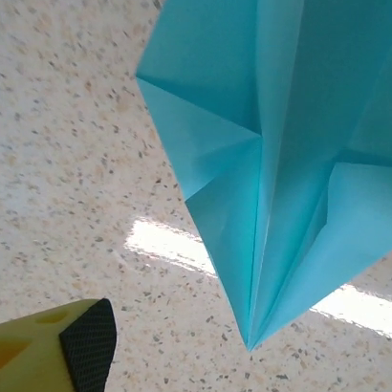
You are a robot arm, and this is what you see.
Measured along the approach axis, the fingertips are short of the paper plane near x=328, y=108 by 61 mm.
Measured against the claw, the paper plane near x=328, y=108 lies right.
